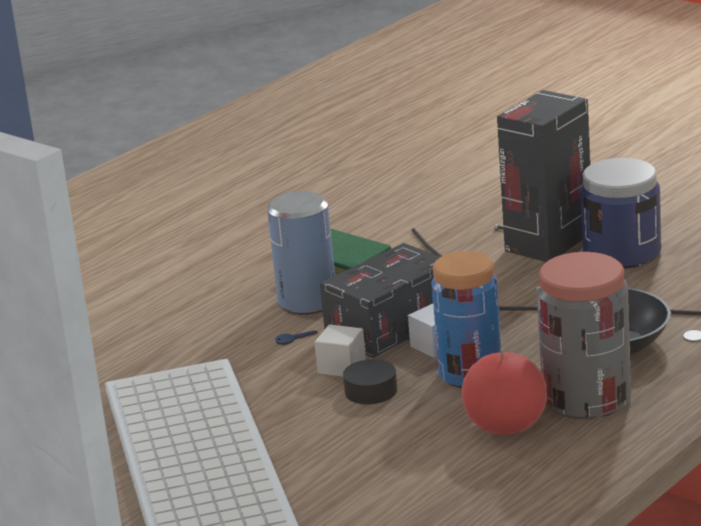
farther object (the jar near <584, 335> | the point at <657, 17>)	the point at <657, 17>
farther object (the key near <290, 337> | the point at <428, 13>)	the point at <428, 13>
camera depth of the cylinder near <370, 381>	2.0 meters
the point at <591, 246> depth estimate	2.3 meters
